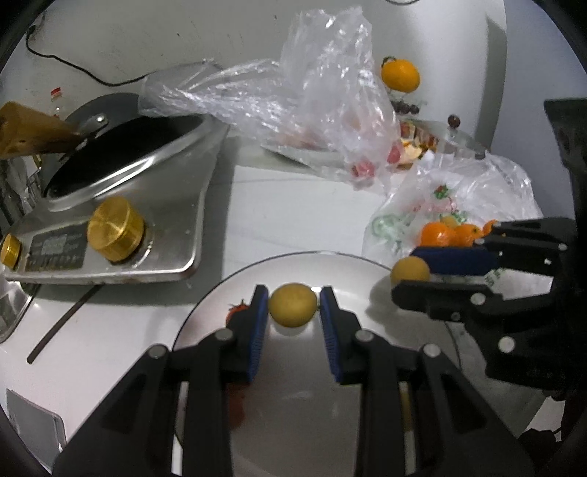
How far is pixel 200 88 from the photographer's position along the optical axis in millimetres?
285

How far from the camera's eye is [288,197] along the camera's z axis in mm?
278

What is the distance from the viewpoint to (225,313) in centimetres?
13.8

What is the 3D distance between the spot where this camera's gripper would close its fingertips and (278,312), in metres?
0.023

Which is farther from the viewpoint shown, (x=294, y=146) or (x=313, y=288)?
(x=294, y=146)

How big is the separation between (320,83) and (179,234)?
0.225m

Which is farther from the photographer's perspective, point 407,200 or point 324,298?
point 407,200

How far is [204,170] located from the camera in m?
0.168

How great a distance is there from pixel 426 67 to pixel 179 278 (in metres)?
0.805

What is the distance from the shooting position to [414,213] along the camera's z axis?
221 mm

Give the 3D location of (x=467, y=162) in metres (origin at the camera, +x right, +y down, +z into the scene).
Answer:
(0.231, -0.098, 0.216)

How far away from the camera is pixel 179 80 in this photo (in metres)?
0.256

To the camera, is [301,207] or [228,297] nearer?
[228,297]

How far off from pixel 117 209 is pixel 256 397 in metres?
0.144

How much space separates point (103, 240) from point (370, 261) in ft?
0.590

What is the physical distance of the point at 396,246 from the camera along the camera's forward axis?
19.5 cm

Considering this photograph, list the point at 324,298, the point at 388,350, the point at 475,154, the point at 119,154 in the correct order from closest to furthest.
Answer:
the point at 388,350
the point at 324,298
the point at 119,154
the point at 475,154

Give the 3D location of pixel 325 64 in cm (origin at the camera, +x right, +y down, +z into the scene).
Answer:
(3.8, -19.8, 20.2)

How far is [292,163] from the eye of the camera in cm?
34.5

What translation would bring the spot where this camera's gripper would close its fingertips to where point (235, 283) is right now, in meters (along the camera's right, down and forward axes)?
(-0.038, -0.003, 0.019)

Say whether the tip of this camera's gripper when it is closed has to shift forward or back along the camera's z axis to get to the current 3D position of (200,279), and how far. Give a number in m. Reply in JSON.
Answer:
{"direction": "forward", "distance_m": 0.057}

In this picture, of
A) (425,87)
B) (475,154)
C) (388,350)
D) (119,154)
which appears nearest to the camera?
(388,350)

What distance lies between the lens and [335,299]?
0.350 ft

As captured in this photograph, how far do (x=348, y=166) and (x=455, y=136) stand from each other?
0.261 metres

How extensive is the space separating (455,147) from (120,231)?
46.4 cm

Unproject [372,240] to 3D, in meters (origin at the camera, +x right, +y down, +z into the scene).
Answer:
(0.079, 0.004, 0.210)

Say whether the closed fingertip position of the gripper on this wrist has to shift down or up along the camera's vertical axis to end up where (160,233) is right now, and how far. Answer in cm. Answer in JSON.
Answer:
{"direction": "up", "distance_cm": 3.7}
